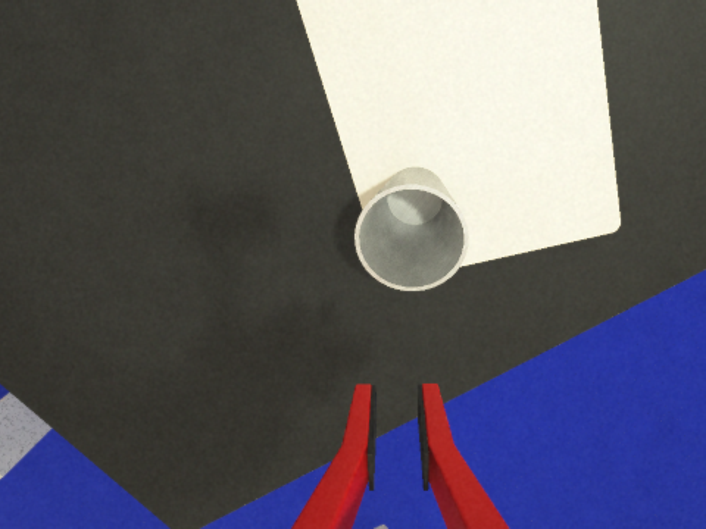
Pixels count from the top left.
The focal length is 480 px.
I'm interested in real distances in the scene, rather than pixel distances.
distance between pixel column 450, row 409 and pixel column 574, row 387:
40.2 cm
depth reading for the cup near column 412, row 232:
40.3 cm
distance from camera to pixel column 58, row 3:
39.2 cm
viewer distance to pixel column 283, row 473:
56.7 cm
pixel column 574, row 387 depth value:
150.3 cm
